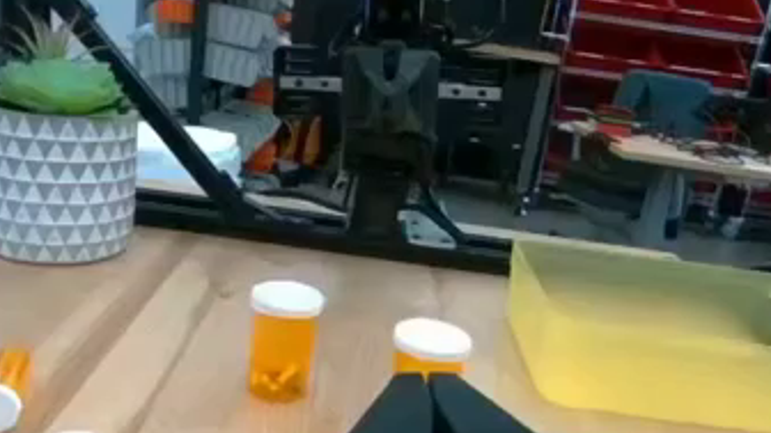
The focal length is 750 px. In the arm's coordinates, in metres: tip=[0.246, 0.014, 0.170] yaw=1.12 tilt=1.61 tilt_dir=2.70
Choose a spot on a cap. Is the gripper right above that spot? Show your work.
Cap: at (430, 340)
Spot straight below the gripper: below the picture
Offset right in the picture ~ 0.050 m
Offset up in the picture ~ 0.299 m
Picture right, in the arm's axes = (cos(yaw), sin(yaw)) = (cos(1.12), sin(1.12)) = (0.436, 0.900)
Picture up, in the arm's axes = (-sin(yaw), cos(yaw)) = (-0.900, 0.436)
Move = offset right * picture right + offset up * picture up = 0.050 * (0.436, 0.900) + 0.299 * (-0.900, 0.436) = (-0.247, 0.175) m
New position = tip + move = (0.246, 0.014) + (-0.247, 0.175) = (-0.001, 0.189) m
Length of the move = sqrt((-0.247)**2 + 0.175**2) = 0.303 m
Lined up (within 0.02 m)? 0.303 >= 0.02, so no
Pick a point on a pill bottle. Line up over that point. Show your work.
Pill bottle: at (287, 303)
Spot straight below the gripper: below the picture
Offset right in the picture ~ -0.035 m
Offset up in the picture ~ 0.325 m
Picture right, in the arm's axes = (cos(yaw), sin(yaw)) = (cos(1.12), sin(1.12)) = (0.436, 0.900)
Picture up, in the arm's axes = (-sin(yaw), cos(yaw)) = (-0.900, 0.436)
Move = offset right * picture right + offset up * picture up = -0.035 * (0.436, 0.900) + 0.325 * (-0.900, 0.436) = (-0.308, 0.110) m
New position = tip + move = (0.246, 0.014) + (-0.308, 0.110) = (-0.062, 0.124) m
Length of the move = sqrt((-0.308)**2 + 0.110**2) = 0.327 m
Lined up before the move (within 0.02 m)? 0.327 >= 0.02, so no
